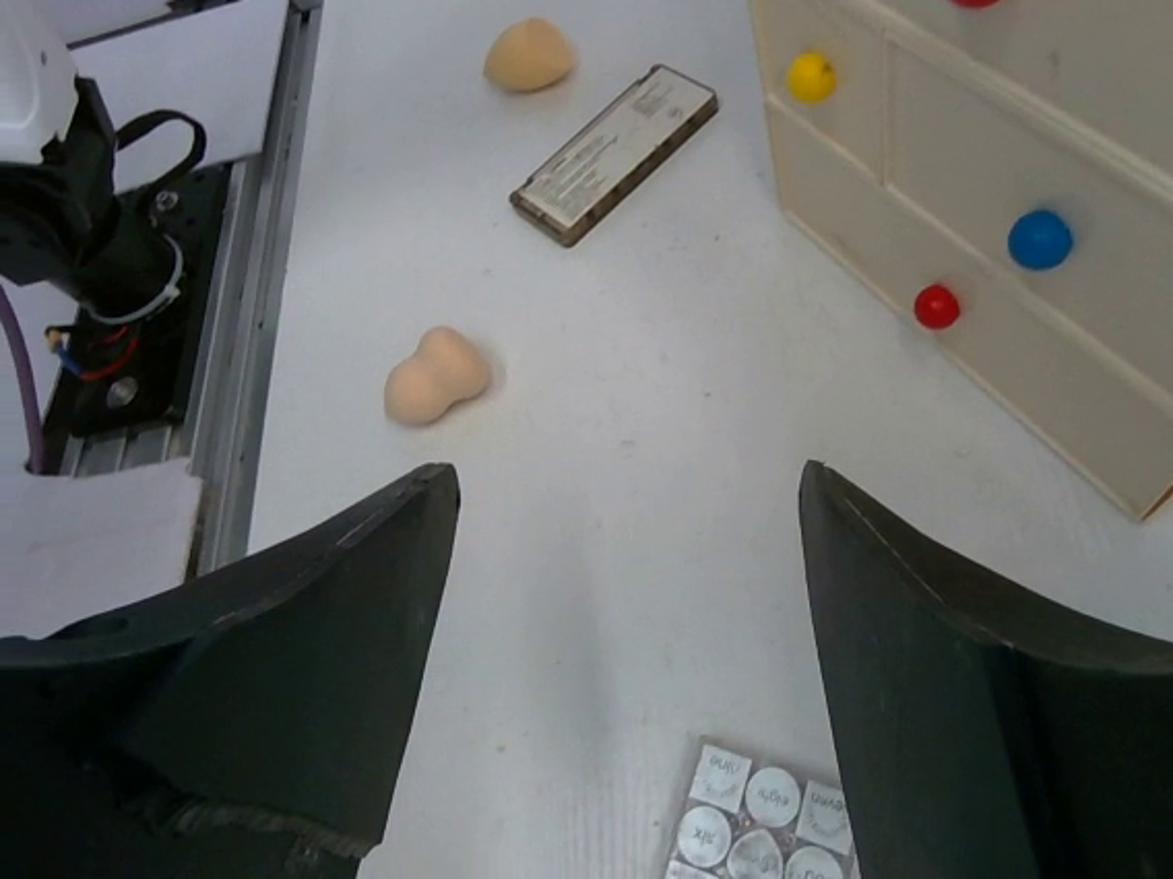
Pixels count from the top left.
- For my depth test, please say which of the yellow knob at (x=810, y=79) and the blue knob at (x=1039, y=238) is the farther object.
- The yellow knob sits farther back.
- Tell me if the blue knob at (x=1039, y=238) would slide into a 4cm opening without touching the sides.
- Yes
